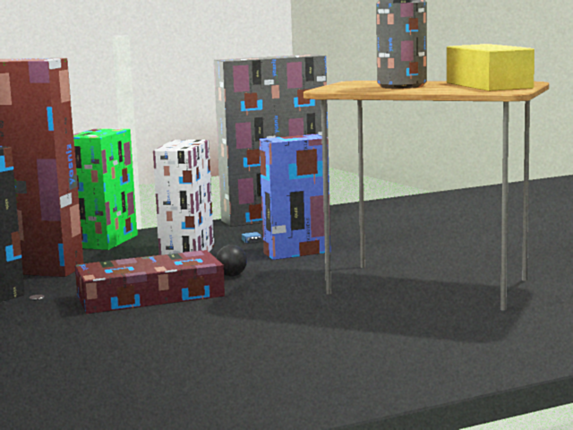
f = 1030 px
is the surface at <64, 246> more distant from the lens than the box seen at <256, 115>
No
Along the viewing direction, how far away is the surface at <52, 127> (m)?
1.39
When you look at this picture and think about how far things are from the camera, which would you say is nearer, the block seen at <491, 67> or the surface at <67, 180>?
block seen at <491, 67>
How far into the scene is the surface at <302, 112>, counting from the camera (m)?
1.71
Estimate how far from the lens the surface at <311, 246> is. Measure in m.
1.50
